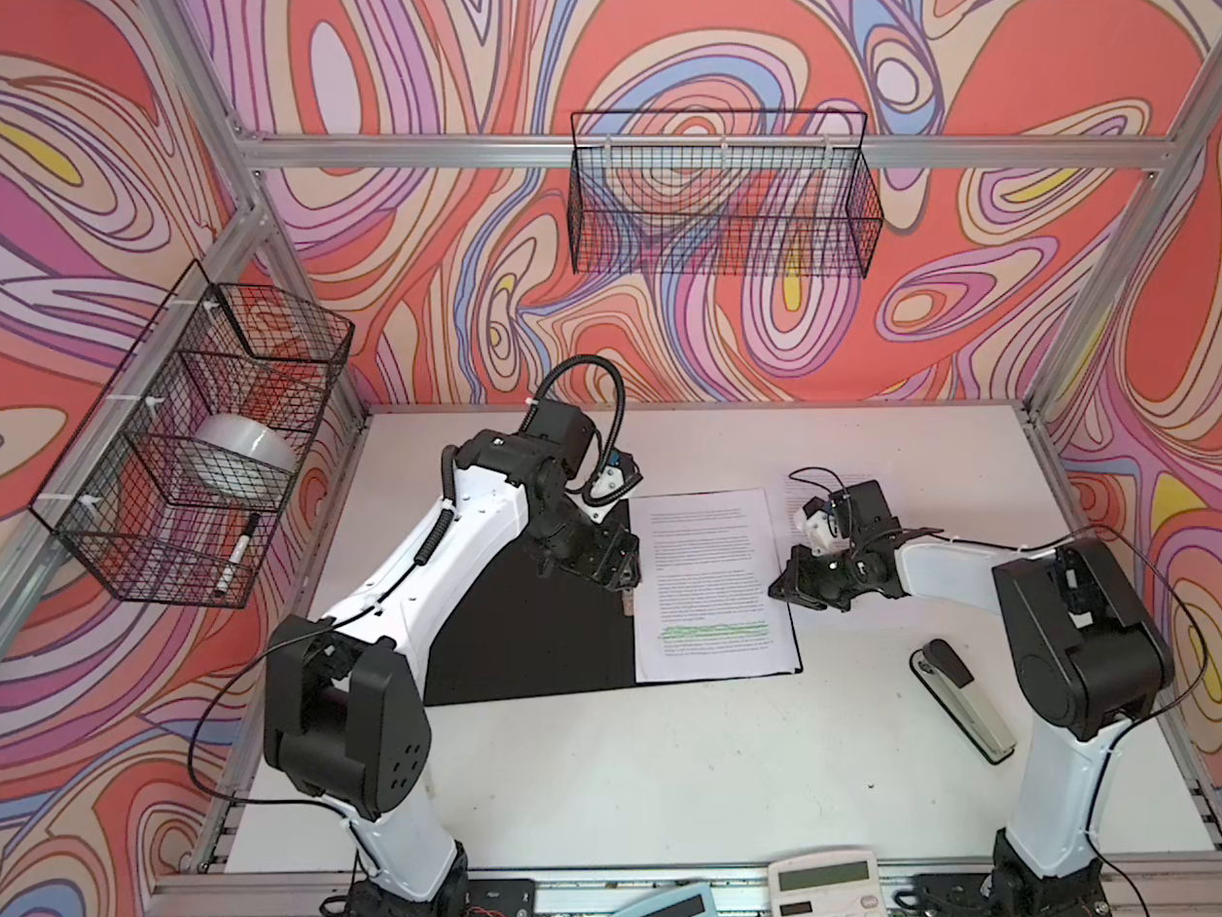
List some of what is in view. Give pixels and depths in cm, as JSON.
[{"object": "beige black stapler", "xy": [936, 660], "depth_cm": 89.7}, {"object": "white tape roll", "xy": [277, 448], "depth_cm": 75.5}]
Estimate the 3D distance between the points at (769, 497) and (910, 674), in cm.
32.6
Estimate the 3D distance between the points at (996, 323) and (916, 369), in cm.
14.4
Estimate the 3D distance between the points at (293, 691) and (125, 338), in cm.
49.7
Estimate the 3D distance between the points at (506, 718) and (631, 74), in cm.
81.4
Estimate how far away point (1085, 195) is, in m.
0.997
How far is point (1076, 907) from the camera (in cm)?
69.1
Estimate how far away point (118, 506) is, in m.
0.693
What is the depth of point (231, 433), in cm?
75.1
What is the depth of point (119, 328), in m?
0.729
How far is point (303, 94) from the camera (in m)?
0.880
